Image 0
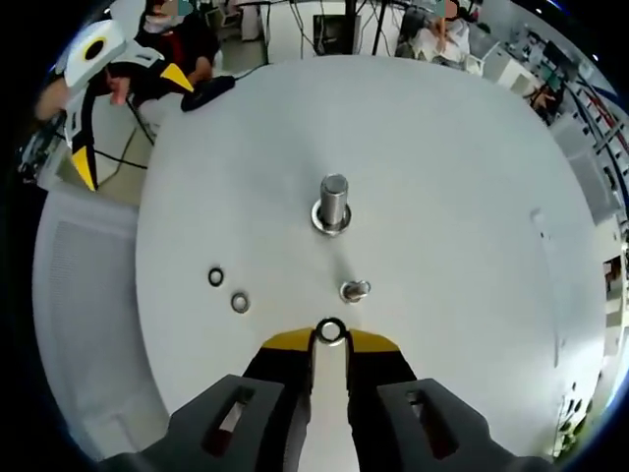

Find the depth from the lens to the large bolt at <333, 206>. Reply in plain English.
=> Looking through the camera, the large bolt at <333, 206> is about 14.8 centimeters away.
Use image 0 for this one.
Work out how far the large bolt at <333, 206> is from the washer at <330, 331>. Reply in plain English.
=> The Euclidean distance from the large bolt at <333, 206> to the washer at <330, 331> measures 8.6 centimeters.
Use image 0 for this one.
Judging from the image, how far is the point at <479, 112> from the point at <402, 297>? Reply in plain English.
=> A straight line from the point at <479, 112> to the point at <402, 297> would be 41.9 centimeters long.
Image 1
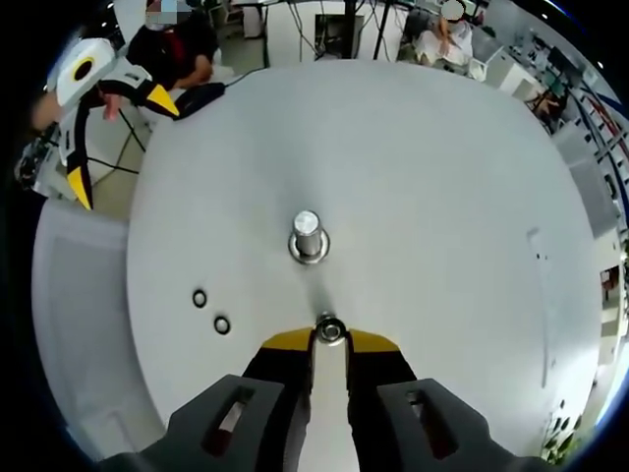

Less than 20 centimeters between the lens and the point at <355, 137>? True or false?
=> false
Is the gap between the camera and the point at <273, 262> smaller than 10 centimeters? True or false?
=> false
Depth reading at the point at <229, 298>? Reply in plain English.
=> Relative to the camera, the point at <229, 298> sits at a depth of 18.1 centimeters.
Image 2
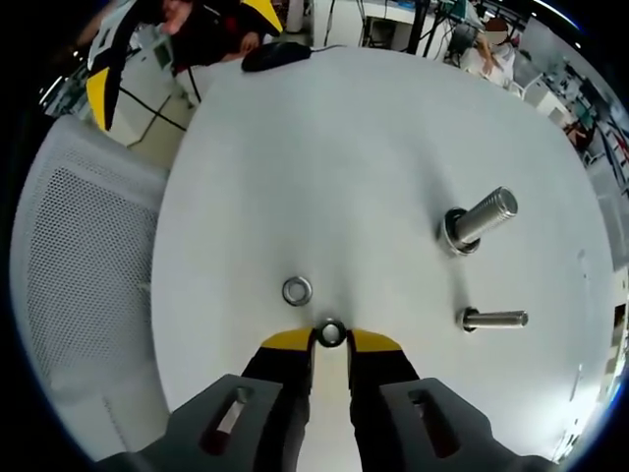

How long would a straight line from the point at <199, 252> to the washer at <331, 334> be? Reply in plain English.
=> Measured in 3D, the distance from the point at <199, 252> to the washer at <331, 334> is 11.4 centimeters.
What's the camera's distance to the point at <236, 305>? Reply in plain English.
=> The distance between the lens and the point at <236, 305> is 12.9 centimeters.
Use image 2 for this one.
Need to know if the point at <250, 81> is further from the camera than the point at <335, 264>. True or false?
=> true
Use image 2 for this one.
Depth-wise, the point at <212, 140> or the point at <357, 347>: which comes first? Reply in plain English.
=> Comparing the point at <212, 140> with the point at <357, 347>, the nearer to the camera is the point at <357, 347>.
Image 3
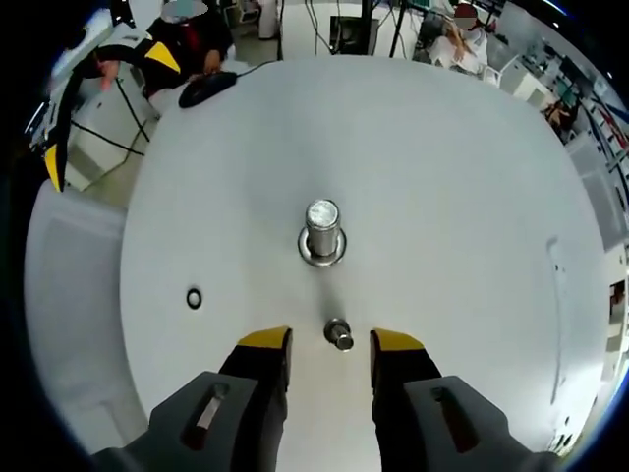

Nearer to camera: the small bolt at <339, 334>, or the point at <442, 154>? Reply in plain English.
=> Comparing the small bolt at <339, 334> and the point at <442, 154>, the smaller distance from the camera belongs to the small bolt at <339, 334>.
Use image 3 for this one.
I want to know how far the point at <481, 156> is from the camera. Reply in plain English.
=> As far as I can tell, the point at <481, 156> is 21.2 centimeters from the camera.
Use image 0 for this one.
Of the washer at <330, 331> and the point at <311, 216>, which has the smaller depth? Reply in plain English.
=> Between the washer at <330, 331> and the point at <311, 216>, the one closer to the camera is the washer at <330, 331>.
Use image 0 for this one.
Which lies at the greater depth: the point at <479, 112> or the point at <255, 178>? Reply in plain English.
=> Of the point at <479, 112> and the point at <255, 178>, the one sitting further away is the point at <479, 112>.
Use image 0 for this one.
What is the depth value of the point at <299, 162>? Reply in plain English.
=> The point at <299, 162> appears at a camera distance of 22.3 centimeters.
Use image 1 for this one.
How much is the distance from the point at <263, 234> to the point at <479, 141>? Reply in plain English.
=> A straight line from the point at <263, 234> to the point at <479, 141> would be 37.7 centimeters long.
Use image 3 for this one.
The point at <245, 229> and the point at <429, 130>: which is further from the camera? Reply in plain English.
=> Of the pair the point at <245, 229> and the point at <429, 130>, the one farther out is the point at <429, 130>.
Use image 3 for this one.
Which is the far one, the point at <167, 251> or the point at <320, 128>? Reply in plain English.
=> Of the point at <167, 251> and the point at <320, 128>, the more distant from the viewpoint is the point at <320, 128>.
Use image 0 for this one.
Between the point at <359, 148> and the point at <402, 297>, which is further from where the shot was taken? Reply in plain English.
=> In terms of distance to the camera, between the point at <402, 297> and the point at <359, 148> the larger belongs to the point at <359, 148>.
